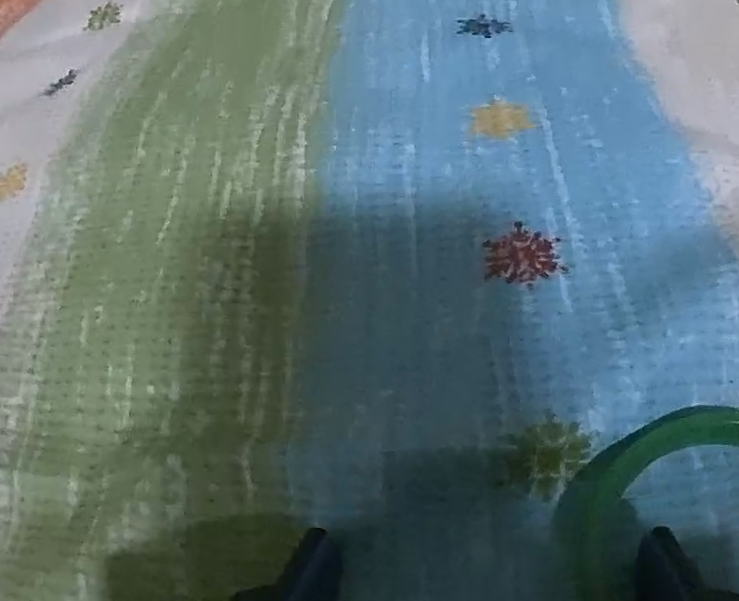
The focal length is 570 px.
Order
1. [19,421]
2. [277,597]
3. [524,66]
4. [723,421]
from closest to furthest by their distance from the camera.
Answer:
1. [277,597]
2. [723,421]
3. [19,421]
4. [524,66]

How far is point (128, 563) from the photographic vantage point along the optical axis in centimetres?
11.5

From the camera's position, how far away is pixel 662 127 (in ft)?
0.56

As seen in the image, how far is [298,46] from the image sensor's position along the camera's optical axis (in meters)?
0.21

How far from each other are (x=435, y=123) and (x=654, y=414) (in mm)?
114

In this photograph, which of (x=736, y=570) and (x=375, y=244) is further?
(x=375, y=244)

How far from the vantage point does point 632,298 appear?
135mm

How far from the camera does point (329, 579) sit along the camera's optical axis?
102mm

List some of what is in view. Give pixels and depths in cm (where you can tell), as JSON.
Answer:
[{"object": "bangle", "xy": [733, 529]}, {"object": "striped cloth", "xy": [291, 250], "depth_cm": 15.8}]

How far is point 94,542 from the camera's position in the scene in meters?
0.12

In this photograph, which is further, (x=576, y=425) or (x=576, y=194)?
(x=576, y=194)

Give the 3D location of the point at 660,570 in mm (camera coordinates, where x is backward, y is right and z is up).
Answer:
(-87, 53, -49)

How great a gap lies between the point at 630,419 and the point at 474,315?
0.05m

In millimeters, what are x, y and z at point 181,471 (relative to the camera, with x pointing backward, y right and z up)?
(-126, -46, -38)

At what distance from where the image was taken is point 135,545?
0.12 metres

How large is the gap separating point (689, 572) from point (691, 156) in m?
0.14

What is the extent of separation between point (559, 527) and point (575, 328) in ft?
0.16

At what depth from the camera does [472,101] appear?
0.18 metres
